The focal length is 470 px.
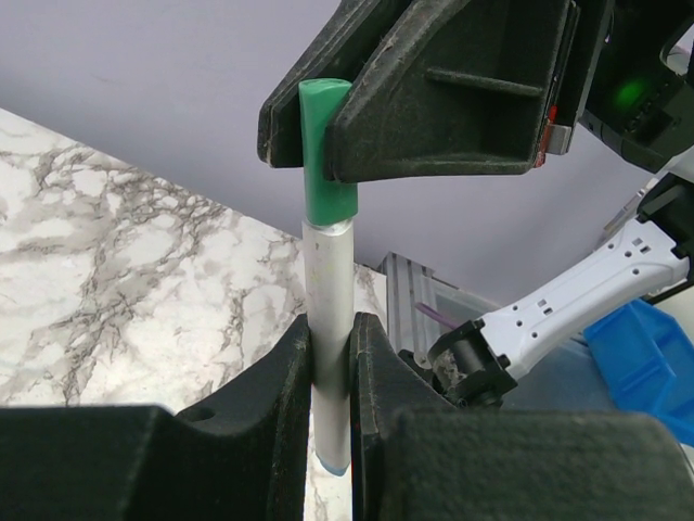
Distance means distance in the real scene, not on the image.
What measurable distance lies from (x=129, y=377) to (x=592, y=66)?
0.438 metres

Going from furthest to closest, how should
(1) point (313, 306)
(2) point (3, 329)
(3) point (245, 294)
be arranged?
(3) point (245, 294) → (2) point (3, 329) → (1) point (313, 306)

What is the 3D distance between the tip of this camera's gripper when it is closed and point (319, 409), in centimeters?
2.6

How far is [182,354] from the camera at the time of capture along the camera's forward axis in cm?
48.1

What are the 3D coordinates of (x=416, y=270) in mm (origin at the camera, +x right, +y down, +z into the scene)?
(120, 18, 801)

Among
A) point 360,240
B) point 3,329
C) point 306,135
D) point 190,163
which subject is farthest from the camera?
point 360,240

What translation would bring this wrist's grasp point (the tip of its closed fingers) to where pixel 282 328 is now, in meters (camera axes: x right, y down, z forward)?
(-0.074, 0.062, 0.422)

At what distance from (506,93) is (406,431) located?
12.5 centimetres

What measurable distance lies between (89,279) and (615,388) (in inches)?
31.98

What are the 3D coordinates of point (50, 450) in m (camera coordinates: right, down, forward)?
(-0.020, 0.013, 0.032)

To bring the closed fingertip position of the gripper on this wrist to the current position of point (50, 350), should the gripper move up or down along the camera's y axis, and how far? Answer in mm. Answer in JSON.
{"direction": "down", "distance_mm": 60}

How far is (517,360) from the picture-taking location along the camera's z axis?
461 millimetres

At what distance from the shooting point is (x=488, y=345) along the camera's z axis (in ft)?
1.550

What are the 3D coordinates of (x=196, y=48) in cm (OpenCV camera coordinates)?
(-19.4, -27.3, 61.1)

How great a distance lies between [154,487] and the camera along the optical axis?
0.116 ft

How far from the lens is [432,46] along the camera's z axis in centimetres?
11.3

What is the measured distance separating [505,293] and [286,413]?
816 millimetres

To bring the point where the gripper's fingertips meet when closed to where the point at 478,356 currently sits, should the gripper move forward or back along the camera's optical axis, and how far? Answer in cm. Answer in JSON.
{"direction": "forward", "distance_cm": 32.1}

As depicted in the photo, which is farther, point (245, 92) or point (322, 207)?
point (245, 92)

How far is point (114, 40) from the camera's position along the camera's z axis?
0.611 meters

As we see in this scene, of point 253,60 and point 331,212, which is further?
point 253,60

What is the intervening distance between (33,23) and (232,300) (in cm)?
43.7

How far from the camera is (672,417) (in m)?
0.728

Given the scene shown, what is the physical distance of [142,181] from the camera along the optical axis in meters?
0.646

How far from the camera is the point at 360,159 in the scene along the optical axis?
0.346 feet

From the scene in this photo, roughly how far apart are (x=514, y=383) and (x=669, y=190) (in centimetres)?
23.6

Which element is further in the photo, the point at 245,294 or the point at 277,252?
the point at 277,252
